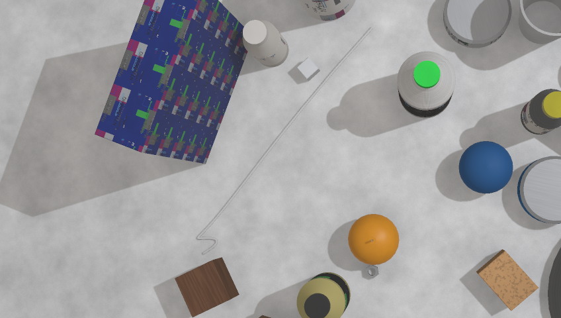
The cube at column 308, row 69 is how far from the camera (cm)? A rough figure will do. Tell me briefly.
108 cm, roughly.
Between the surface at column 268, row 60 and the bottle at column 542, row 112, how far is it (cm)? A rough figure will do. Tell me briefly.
35 cm or so.
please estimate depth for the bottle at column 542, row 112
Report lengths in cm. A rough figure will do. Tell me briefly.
About 94 cm from the camera.
